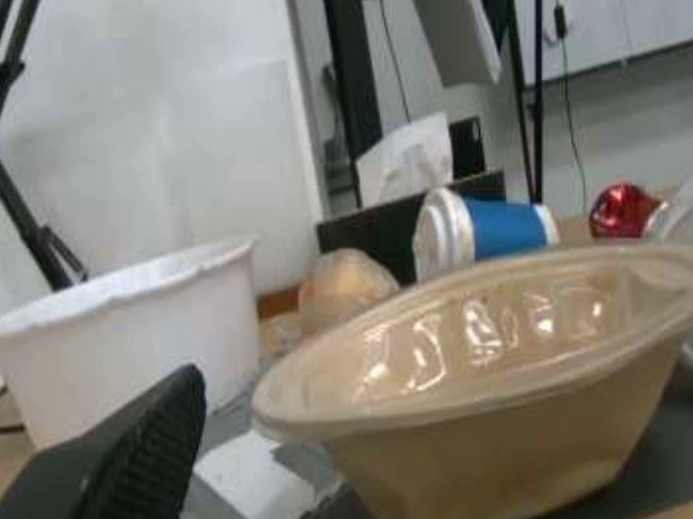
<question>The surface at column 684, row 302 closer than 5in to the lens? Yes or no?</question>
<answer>no</answer>
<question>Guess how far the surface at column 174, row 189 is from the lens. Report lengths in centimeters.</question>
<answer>83.7cm</answer>
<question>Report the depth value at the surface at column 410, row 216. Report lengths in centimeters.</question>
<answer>73.6cm</answer>
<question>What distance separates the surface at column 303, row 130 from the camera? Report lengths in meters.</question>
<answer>0.832m</answer>
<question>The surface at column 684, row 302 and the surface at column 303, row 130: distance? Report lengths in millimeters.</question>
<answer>641mm</answer>
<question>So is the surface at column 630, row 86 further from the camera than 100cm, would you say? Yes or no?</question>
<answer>yes</answer>
